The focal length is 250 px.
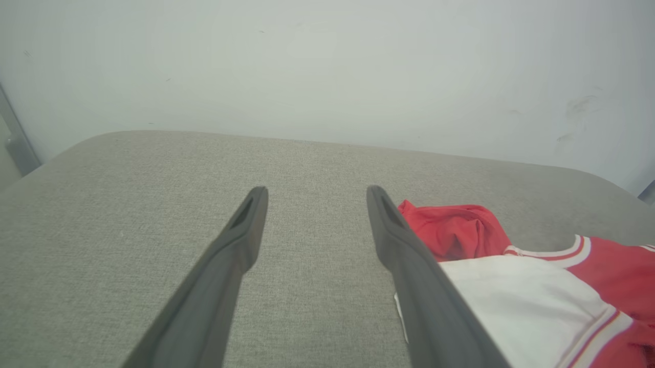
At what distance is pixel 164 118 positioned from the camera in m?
0.60

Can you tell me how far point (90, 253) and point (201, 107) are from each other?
0.44 m

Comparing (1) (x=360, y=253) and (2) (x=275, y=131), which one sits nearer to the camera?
(1) (x=360, y=253)

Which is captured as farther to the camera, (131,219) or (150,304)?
(131,219)

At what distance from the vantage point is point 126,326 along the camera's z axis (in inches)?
6.98

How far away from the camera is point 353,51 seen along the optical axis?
54.3 cm

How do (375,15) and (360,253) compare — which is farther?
(375,15)

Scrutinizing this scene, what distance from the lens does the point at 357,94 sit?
1.952 ft

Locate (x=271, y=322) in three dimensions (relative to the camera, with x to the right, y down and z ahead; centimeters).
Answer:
(-4.1, 11.4, 19.2)

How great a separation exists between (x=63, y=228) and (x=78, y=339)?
131 mm

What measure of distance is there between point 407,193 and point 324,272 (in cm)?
17.9

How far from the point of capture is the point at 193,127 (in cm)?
61.4

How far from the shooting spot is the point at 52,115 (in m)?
0.57

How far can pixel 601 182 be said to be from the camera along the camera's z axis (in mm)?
512

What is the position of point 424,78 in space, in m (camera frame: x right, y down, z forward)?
(0.235, -0.230, 0.583)

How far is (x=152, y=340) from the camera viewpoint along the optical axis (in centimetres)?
5.1

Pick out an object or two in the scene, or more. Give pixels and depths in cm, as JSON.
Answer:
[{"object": "garment", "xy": [517, 291], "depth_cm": 18.6}]

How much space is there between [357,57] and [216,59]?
306 millimetres
